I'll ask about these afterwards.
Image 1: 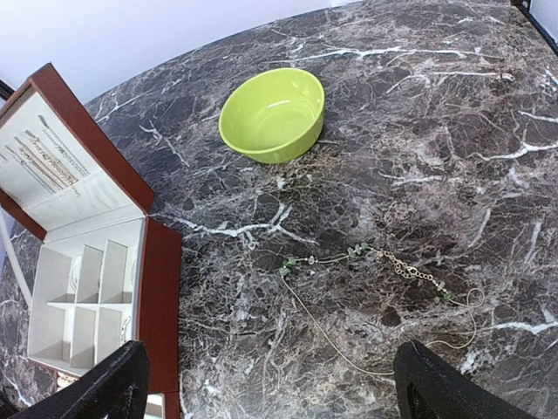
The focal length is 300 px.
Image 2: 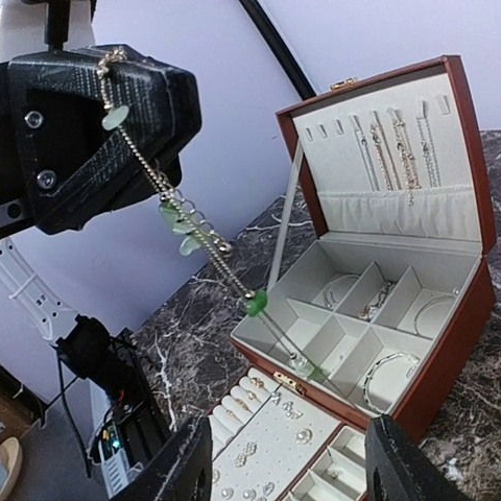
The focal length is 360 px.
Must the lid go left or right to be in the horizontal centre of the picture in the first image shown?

right

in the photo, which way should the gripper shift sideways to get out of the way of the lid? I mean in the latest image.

left

